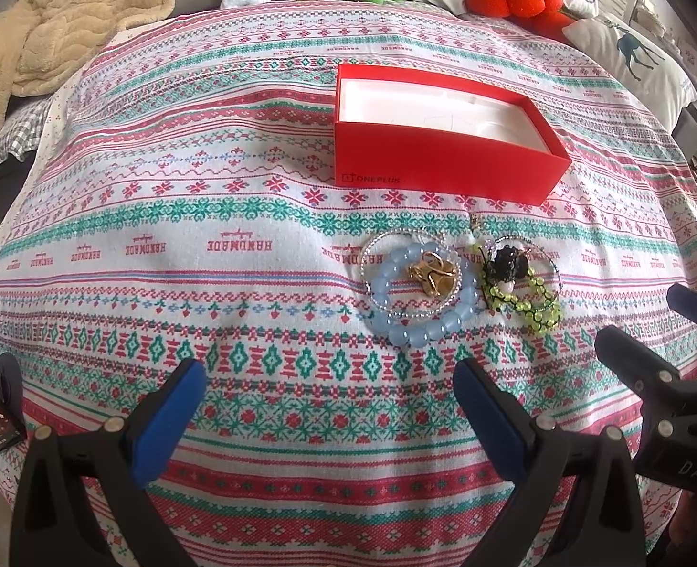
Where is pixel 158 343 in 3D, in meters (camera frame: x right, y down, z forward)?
(-0.111, 0.036, 0.144)

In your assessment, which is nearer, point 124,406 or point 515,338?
point 124,406

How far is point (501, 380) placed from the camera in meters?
0.142

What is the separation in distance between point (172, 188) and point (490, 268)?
0.228 m

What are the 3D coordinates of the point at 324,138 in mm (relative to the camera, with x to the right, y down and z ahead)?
(-19, -123, 228)

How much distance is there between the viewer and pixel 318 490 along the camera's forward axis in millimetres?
116

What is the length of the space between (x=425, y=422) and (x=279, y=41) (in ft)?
1.488

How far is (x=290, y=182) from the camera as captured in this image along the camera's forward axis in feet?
0.644

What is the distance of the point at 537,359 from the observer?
15.5 centimetres

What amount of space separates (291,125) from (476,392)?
24.3 centimetres

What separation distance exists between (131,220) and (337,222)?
0.149m

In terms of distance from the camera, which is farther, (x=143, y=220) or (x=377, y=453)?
(x=143, y=220)

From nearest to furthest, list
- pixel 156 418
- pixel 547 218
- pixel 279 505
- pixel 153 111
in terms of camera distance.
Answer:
pixel 156 418
pixel 279 505
pixel 547 218
pixel 153 111

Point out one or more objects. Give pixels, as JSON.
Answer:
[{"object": "pale blue bead bracelet", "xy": [417, 337]}, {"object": "green bead bracelet", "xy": [530, 307]}]

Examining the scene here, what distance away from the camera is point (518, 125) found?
0.199 metres

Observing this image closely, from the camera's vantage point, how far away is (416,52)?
0.959ft

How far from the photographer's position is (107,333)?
141 millimetres

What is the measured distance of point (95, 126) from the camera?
0.230m
